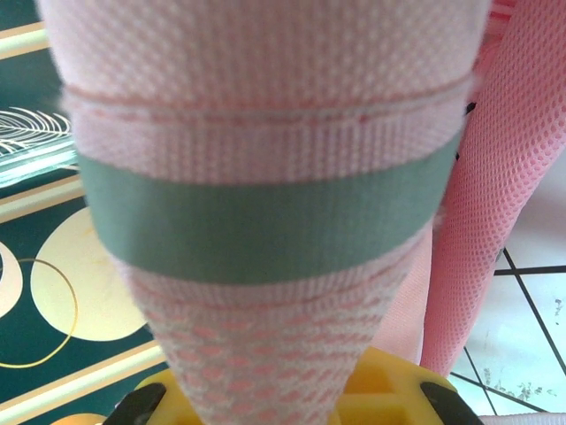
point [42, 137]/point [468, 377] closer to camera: point [468, 377]
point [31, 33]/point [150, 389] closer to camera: point [150, 389]
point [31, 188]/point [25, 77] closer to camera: point [25, 77]
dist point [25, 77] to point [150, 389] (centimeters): 59.8
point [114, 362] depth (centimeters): 62.1
